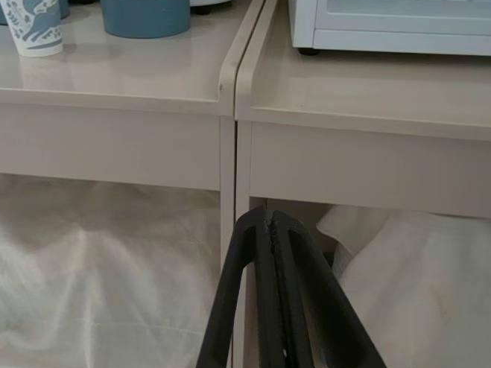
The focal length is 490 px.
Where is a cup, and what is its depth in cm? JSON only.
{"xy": [42, 39], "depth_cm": 56.2}
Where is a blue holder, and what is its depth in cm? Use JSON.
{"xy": [145, 4], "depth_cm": 61.0}
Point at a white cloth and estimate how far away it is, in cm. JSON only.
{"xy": [33, 281], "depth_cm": 79.6}
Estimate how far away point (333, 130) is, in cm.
47.2
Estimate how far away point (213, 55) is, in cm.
57.7
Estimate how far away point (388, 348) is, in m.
0.755
